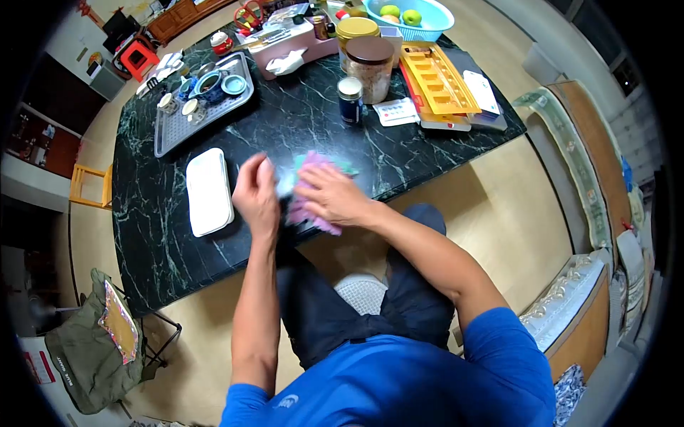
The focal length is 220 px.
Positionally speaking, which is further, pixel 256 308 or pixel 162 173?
pixel 162 173

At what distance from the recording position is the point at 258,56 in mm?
443

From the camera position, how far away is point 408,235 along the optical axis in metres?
0.349

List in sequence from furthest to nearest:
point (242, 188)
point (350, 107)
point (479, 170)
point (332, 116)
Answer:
point (479, 170)
point (332, 116)
point (350, 107)
point (242, 188)

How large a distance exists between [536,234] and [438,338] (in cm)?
119.6

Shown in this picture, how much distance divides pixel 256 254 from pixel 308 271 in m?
0.267

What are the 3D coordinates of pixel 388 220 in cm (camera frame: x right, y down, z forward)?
(9.2, 0.0, 36.8)

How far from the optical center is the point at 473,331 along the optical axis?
0.724ft

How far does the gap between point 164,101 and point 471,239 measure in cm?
138.7

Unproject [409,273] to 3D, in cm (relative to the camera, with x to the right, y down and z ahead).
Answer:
(17.7, 12.4, 48.7)

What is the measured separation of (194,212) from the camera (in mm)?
422

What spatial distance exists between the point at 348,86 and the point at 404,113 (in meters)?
0.162

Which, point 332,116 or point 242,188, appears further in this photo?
point 332,116

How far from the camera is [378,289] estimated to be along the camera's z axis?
0.605 meters

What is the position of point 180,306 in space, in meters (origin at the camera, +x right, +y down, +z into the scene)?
(-0.850, 0.476, 0.925)

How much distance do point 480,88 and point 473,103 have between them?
0.302ft

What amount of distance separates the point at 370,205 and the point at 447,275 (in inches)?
7.01

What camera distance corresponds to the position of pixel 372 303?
595 mm

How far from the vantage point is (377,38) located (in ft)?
1.102

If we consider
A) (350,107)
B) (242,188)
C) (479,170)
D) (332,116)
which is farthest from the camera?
(479,170)

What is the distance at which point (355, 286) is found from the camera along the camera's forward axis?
0.612m

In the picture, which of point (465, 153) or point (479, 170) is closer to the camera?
point (465, 153)

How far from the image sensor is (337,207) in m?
0.388
